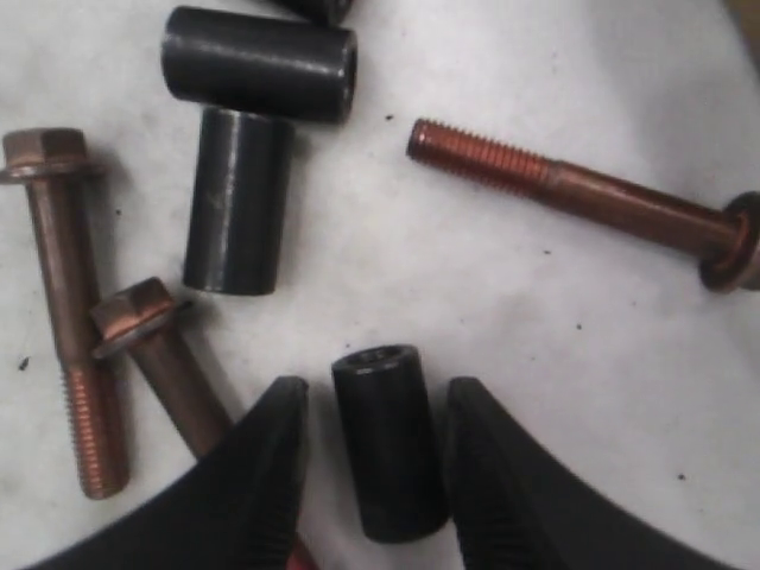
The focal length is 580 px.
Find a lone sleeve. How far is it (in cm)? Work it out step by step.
Position in the image: (390, 442)
Opposite edges: (372, 348), (411, 540)
Size in pixels = sqrt((411 - 372)^2 + (540 - 348)^2) = 196 px
True size ≈ 3.7 cm
Depth = focal length * true size / size in pixels = 580 * 3.7 / 196 = 10.9 cm
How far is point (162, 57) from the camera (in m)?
0.11
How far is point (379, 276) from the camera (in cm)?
12.4
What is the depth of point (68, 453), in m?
0.13
